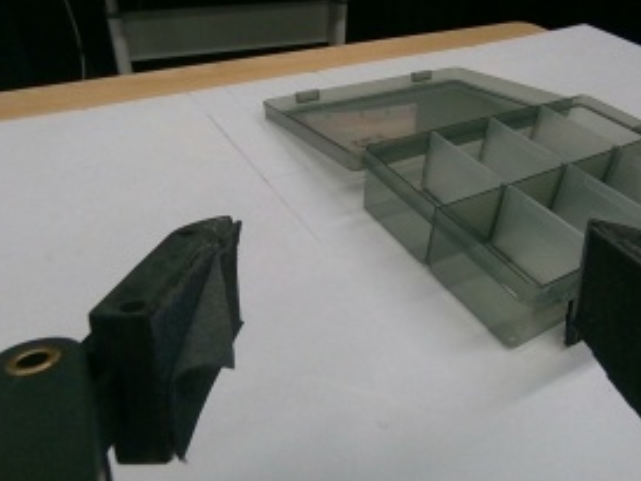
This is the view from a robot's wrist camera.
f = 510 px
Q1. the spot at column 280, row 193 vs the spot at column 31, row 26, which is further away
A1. The spot at column 31, row 26 is further.

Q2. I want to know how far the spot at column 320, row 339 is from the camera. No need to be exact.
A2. It's about 9 inches away.

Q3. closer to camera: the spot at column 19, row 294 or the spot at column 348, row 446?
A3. The nearer one is the spot at column 348, row 446.

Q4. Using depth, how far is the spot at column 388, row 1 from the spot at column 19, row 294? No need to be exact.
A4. Around 68 inches.

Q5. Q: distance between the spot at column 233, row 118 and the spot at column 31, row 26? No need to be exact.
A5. About 56 inches, straight-line.

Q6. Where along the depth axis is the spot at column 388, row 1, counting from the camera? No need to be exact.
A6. The camera is 67 inches from the spot at column 388, row 1.

